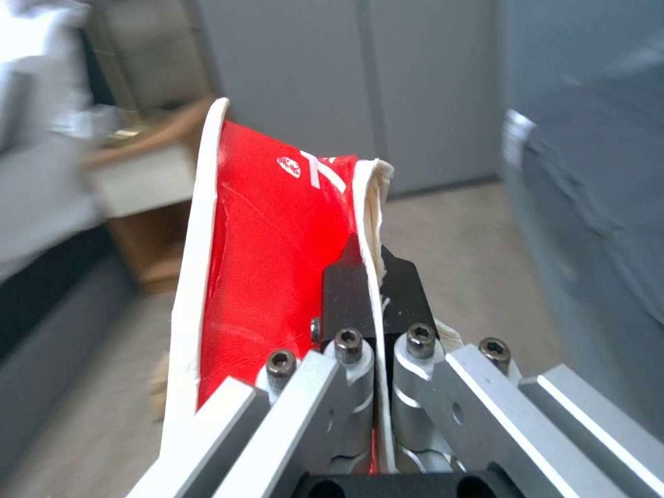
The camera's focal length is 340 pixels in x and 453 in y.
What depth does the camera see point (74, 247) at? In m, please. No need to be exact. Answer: 1.06
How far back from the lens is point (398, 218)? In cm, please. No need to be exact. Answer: 118
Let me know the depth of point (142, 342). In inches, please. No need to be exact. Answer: 43
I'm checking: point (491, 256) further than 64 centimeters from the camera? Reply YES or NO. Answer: YES
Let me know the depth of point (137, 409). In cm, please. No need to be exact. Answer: 90
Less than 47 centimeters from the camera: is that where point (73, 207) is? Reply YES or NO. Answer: NO
